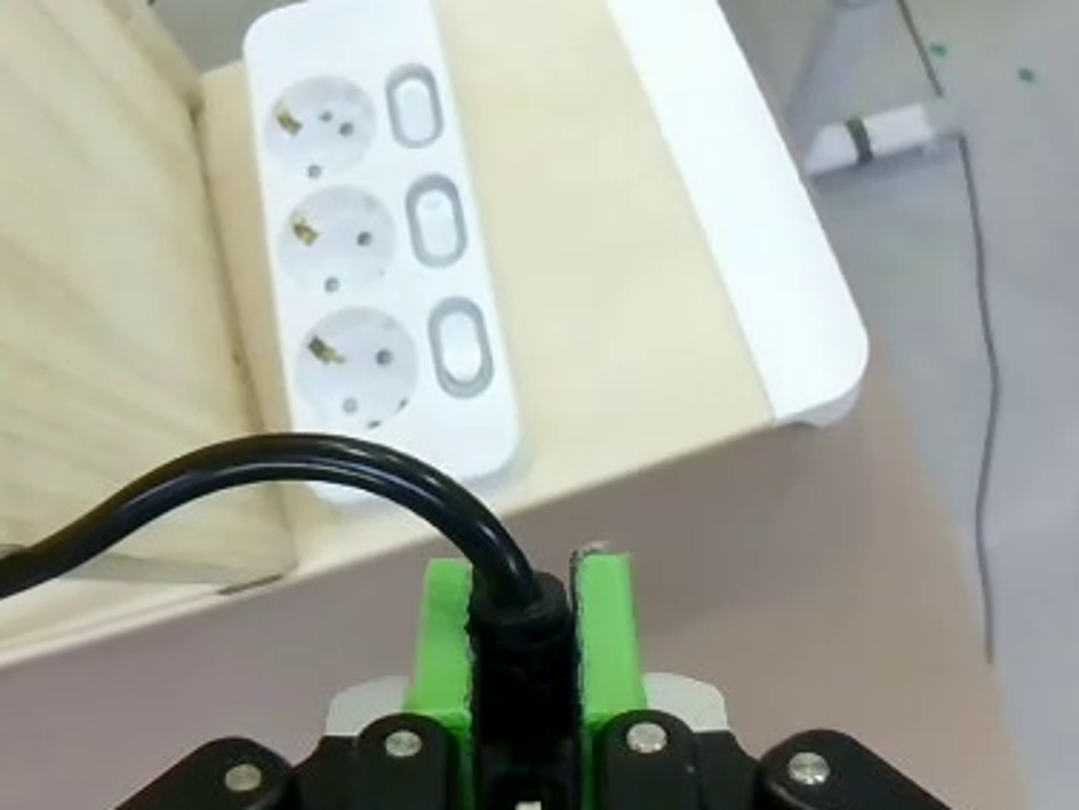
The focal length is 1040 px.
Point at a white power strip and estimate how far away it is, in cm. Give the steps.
Position in the image: (382, 290)
Endpoints: (269, 263), (480, 221)
Size in pixels = √((480 − 269)² + (263 − 221)²) = 215 px
Physical size ≈ 7.1 cm
Distance = focal length × physical size / size in pixels = 1040 × 7.1 / 215 = 34.3 cm
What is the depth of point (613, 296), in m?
0.348
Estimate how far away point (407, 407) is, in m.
0.305
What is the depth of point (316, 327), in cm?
32.2
